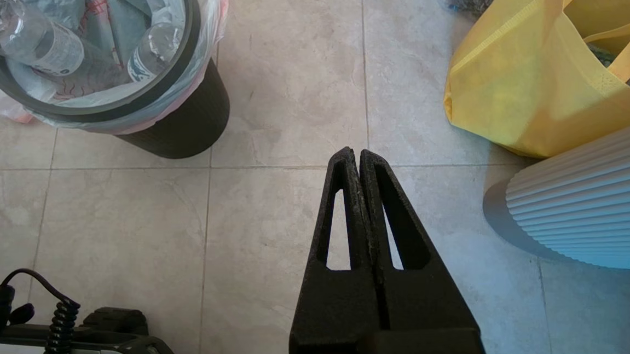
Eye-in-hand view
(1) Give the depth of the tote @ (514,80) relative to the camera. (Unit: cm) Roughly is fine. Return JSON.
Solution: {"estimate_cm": 52}
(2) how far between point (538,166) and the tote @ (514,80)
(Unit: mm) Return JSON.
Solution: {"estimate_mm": 138}
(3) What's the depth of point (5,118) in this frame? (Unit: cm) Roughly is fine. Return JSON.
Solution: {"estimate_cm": 71}
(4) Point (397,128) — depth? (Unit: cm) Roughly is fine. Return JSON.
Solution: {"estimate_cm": 68}
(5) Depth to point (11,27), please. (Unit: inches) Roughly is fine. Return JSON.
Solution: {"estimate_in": 15}
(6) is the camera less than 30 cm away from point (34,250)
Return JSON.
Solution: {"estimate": false}
